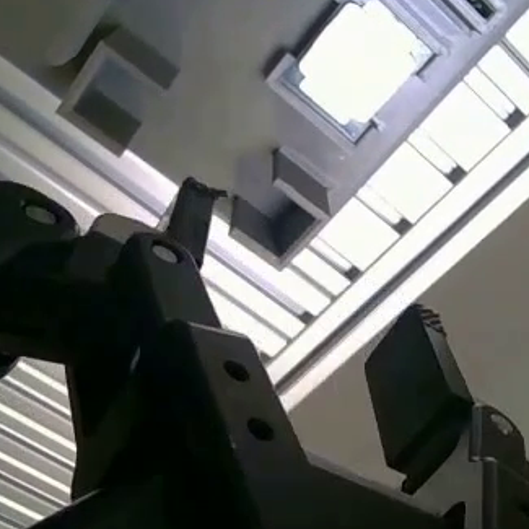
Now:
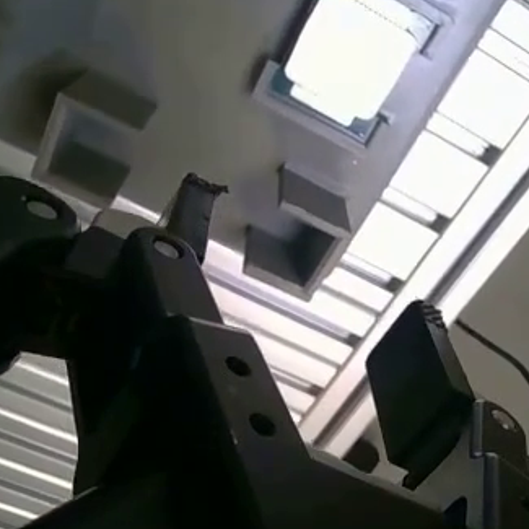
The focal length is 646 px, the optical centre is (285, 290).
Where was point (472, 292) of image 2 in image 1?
[418, 292]
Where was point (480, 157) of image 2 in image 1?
[448, 174]
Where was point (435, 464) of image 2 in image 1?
on the gripper
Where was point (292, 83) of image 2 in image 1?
[302, 77]
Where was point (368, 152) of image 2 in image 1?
[355, 151]
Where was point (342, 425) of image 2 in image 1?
[281, 395]
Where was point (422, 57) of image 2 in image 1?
[417, 79]
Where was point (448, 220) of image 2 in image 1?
[410, 225]
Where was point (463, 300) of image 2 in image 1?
[409, 298]
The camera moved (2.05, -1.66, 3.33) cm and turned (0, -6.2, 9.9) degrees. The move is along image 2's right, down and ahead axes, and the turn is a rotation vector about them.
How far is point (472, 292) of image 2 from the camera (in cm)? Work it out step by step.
In image 1: (418, 292)
Lens distortion: small
Corrected for the turn = (418, 292) rotated by (0, 6.2, -9.9) degrees = (491, 262)
Parallax in y = 262 − 292 = -30 px
Pixels from centre = 262 − 290 = -28 px
Depth = (focal length × move down − pixels from centre × move ahead) ÷ parallax = (646 × (-1.66) − (-28) × 3.33) ÷ (-30) = (-1072.36 − (-93.24)) ÷ (-30) = -979.12 ÷ (-30) = 32.6 cm
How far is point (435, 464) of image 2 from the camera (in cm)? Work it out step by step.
In image 1: it moves with the camera, so can't triangulate
Depth by eye ≈ 12.4 cm
